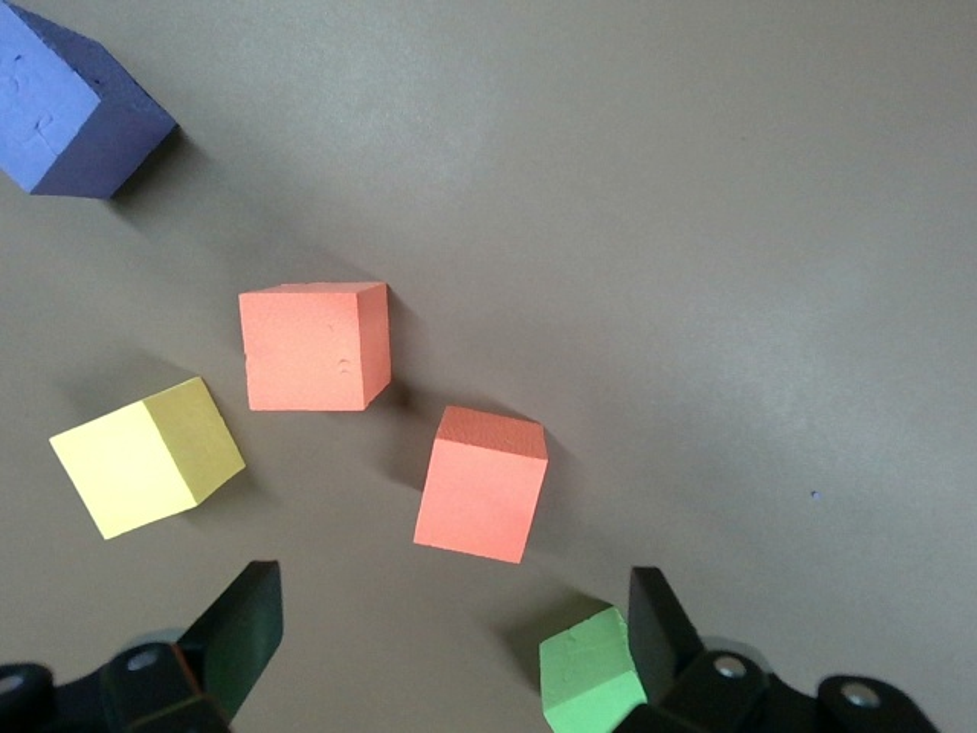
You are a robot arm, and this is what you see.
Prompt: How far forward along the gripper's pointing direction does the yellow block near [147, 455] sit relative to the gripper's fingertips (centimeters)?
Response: ~14.9 centimeters

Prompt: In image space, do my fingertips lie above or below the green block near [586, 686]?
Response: Above

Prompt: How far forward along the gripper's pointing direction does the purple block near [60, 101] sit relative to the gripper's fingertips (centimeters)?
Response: ~12.5 centimeters

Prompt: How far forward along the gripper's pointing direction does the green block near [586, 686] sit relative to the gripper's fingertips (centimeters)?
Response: ~16.4 centimeters

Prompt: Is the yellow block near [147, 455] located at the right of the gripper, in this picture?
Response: No

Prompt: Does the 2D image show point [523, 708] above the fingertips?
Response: No

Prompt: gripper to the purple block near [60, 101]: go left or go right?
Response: Left

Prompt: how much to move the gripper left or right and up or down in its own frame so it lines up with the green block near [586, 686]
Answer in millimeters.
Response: Right 64 millimeters, down 133 millimeters

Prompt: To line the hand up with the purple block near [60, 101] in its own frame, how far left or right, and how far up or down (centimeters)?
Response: Left 19.2 centimeters, up 17.8 centimeters

